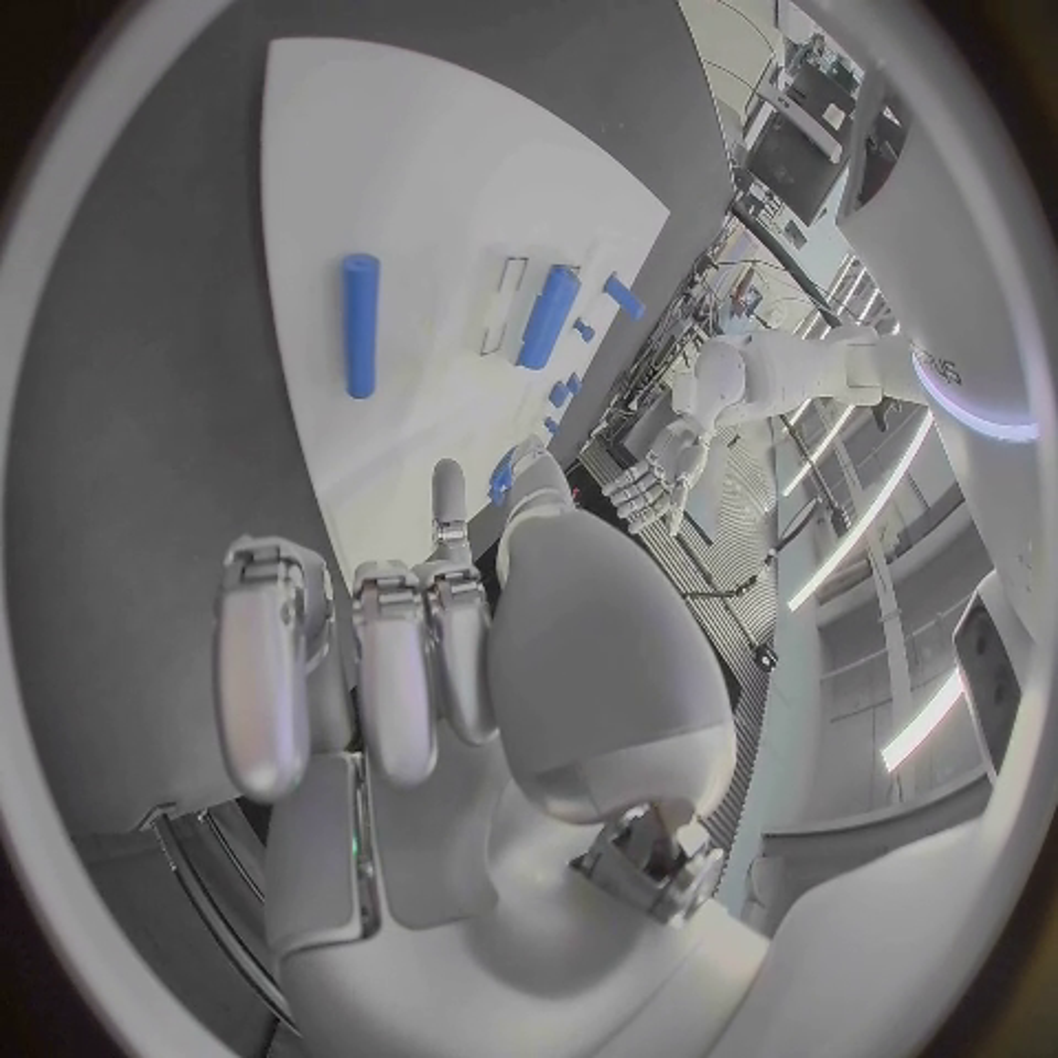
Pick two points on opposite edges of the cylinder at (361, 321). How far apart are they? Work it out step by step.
Real size ≈ 5.0 cm
Opposite edges: (361, 254), (361, 397)
Apparent size = 397 − 254 = 143 px
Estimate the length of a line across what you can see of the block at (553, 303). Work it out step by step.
Real size ≈ 6.5 cm
Opposite edges: (526, 366), (570, 267)
Apparent size = √((570 − 526)² + (366 − 267)²) = 108 px
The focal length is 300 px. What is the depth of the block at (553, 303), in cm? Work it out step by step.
Distance from the camera = focal length × real size ÷ apparent size = 300 × 6.5 ÷ 108 = 18.1 cm
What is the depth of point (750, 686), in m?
1.450
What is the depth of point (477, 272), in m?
0.138
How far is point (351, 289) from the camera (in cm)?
8.4
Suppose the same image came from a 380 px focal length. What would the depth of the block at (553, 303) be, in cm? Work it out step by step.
Distance from the camera = focal length × real size ÷ apparent size = 380 × 6.5 ÷ 108 = 22.9 cm
